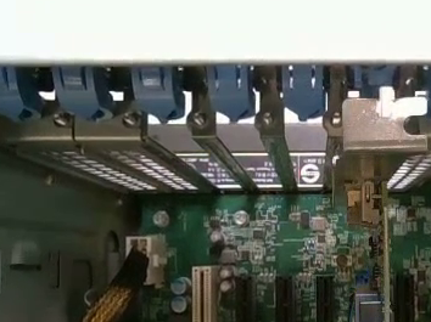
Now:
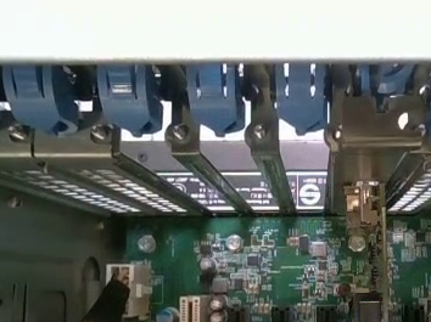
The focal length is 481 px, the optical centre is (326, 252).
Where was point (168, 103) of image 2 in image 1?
[189, 93]
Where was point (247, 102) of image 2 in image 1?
[257, 92]
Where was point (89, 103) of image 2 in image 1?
[120, 94]
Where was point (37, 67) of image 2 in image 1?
[81, 66]
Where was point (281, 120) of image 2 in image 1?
[286, 108]
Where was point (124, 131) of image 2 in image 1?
[153, 118]
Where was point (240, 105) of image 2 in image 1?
[251, 95]
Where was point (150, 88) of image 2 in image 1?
[175, 80]
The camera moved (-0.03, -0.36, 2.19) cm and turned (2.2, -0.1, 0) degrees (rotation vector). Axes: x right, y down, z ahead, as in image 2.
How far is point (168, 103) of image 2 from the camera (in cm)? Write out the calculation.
Same point in image 1: (189, 93)
Lens distortion: small
With the camera's turn undone = (189, 93) rotated by (-2.2, 0.1, 0) degrees = (192, 113)
Parallax in x = 192 - 168 = 24 px
Pixels from centre = 192 - 326 = -134 px
Depth = (focal length * move right - pixels from centre * move ahead) / parallax = (481 * (-0.03) - (-134) * 2.19) / 24 = (-14.43 - (-293.46)) / 24 = 279.03 / 24 = 11.6 cm
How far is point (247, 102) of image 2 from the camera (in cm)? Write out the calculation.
Same point in image 1: (257, 92)
Lens distortion: small
With the camera's turn undone = (257, 92) rotated by (-2.2, 0.1, 0) degrees = (259, 112)
Parallax in x = 259 - 247 = 12 px
Pixels from centre = 259 - 326 = -67 px
Depth = (focal length * move right - pixels from centre * move ahead) / parallax = (481 * (-0.03) - (-67) * 2.19) / 12 = (-14.43 - (-146.73)) / 12 = 132.3 / 12 = 11.0 cm
